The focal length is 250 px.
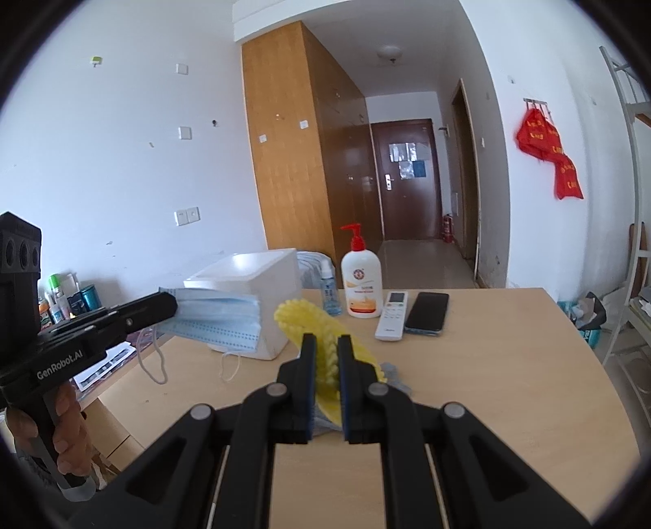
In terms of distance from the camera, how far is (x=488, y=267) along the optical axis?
184.3 cm

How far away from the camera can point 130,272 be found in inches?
36.82

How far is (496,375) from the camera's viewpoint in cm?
29.3

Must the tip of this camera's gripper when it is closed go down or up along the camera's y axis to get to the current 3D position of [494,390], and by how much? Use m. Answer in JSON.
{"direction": "down", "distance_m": 0.125}

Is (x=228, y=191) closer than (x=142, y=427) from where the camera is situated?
No

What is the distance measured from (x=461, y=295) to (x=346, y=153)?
7.001 ft

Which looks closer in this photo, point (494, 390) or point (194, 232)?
point (494, 390)

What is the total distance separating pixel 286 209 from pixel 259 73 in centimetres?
123.6

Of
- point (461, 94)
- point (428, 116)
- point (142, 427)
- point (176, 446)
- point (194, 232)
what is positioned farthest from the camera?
point (428, 116)

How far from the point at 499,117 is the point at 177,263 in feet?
7.128

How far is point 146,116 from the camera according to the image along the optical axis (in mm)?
871

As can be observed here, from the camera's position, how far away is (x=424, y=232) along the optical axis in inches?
155.82

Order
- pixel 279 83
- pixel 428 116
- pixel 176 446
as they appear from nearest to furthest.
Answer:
pixel 176 446
pixel 279 83
pixel 428 116

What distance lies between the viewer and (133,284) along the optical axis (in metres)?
0.949

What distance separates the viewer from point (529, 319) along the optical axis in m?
0.389

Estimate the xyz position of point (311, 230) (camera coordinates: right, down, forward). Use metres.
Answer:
(-0.117, -0.359, 1.891)

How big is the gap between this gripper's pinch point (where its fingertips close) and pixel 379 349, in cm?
31.8

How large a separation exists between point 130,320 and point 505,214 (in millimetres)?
1869

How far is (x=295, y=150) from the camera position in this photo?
1.675 meters

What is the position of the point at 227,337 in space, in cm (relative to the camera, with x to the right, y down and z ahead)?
(-7.5, 4.6, 17.6)

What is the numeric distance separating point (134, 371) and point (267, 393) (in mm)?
557

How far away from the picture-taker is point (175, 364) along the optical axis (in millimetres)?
437

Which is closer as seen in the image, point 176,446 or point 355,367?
point 176,446

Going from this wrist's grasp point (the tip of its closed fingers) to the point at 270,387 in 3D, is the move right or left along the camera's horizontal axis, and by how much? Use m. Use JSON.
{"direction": "left", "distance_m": 0.020}

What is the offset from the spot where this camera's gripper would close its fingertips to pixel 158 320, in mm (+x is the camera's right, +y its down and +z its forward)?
(-115, -7, 10)

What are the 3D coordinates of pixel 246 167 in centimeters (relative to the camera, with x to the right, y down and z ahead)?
(-62.3, -85.8, 175.1)

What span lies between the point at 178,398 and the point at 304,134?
1787 millimetres
